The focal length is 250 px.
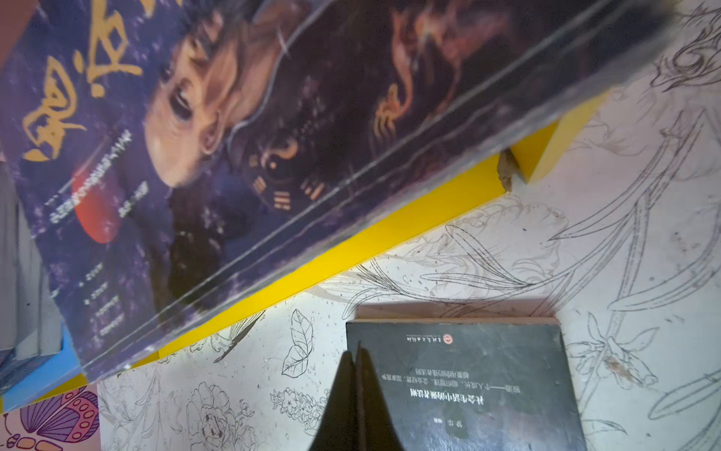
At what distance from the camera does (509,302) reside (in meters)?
0.17

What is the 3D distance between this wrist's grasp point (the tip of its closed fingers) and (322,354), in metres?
0.16

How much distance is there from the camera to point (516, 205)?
17.1 centimetres

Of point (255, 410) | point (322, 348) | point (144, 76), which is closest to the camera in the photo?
point (144, 76)

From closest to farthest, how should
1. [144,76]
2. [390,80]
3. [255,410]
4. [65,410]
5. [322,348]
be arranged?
1. [390,80]
2. [144,76]
3. [322,348]
4. [255,410]
5. [65,410]

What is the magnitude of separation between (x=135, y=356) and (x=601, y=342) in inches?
9.23

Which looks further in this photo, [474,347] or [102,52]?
[474,347]

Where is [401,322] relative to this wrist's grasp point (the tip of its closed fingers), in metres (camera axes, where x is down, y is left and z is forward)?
(0.022, -0.037, 0.097)

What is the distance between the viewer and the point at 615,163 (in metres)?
0.15

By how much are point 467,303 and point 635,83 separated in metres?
0.16

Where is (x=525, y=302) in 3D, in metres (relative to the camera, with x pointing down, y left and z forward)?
(0.051, -0.112, 0.166)

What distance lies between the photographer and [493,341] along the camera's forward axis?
0.16 m

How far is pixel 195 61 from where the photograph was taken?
79mm

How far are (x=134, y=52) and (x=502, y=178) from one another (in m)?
0.20

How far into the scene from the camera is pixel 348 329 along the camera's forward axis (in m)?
0.21

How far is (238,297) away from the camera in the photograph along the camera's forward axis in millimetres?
75

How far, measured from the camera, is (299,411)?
0.25m

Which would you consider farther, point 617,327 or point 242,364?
point 242,364

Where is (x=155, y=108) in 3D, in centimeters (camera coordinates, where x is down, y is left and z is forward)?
(-3.6, 6.9, 8.8)

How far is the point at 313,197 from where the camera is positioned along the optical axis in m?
0.06

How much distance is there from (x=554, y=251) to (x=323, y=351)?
200 mm

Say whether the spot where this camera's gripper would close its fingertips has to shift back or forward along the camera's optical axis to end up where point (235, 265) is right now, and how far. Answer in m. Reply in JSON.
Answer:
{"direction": "back", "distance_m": 0.019}

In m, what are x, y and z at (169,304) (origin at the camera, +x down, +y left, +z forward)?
(0.028, 0.065, 0.089)

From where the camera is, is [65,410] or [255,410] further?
[65,410]

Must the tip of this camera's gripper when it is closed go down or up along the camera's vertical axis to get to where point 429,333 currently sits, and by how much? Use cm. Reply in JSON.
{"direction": "down", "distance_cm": 2.6}

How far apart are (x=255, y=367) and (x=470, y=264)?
252mm

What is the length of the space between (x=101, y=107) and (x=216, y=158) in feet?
0.22
